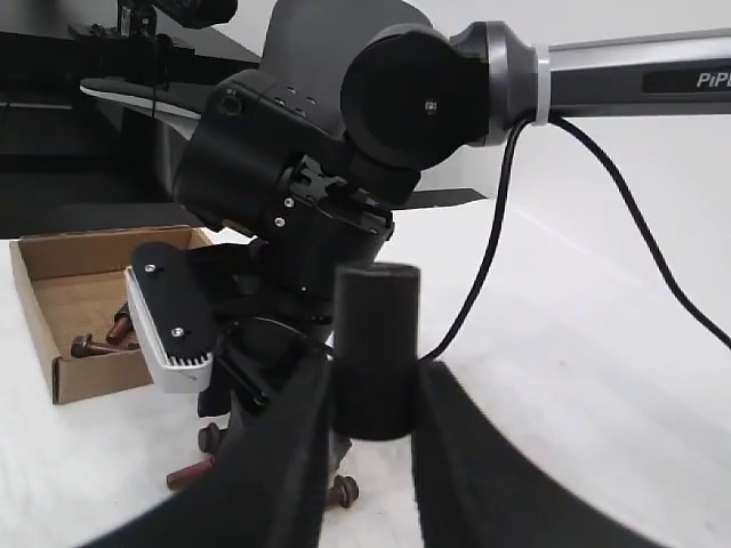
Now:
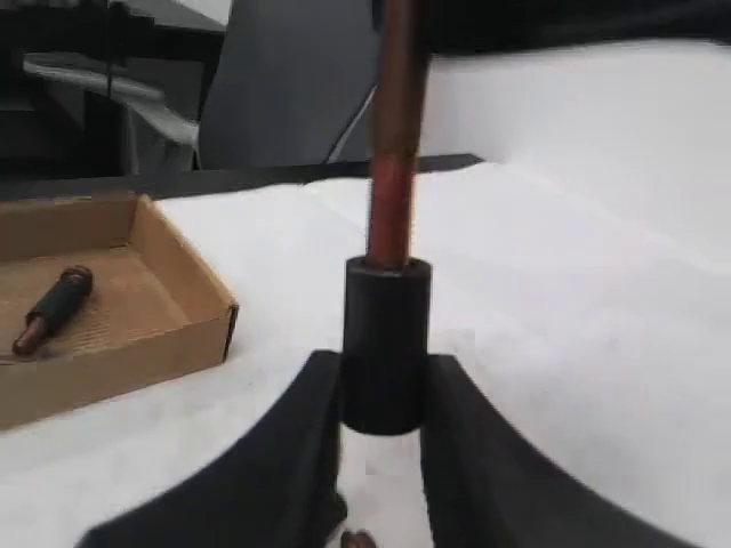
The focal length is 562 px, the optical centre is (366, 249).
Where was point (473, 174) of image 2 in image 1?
[470, 209]
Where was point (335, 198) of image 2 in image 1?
hidden
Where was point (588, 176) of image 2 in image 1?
[571, 216]
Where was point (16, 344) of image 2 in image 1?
[109, 335]
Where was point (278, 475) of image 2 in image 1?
on the gripper
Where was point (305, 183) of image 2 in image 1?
hidden
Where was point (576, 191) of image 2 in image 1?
[560, 229]
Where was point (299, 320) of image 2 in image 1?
hidden
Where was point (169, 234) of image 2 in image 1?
hidden
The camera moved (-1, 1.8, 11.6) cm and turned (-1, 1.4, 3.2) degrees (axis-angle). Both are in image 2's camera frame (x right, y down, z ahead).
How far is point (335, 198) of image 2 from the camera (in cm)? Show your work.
Same point in image 1: hidden, so can't triangulate
Depth ≈ 61.6 cm
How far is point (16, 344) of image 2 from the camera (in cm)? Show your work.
Same point in image 1: (109, 335)
Lens distortion: small
Corrected for the turn = (109, 335) rotated by (1, -1.4, -3.2) degrees = (98, 341)
Parallax in x = 98 − 16 = 82 px
Pixels from centre = 98 − 366 = -268 px
Depth = (focal length × move right − pixels from centre × move ahead) / parallax = (562 × (-1) − (-268) × 11.6) / 82 = (-562 − (-3108.8)) / 82 = 2546.8 / 82 = 31.1 cm
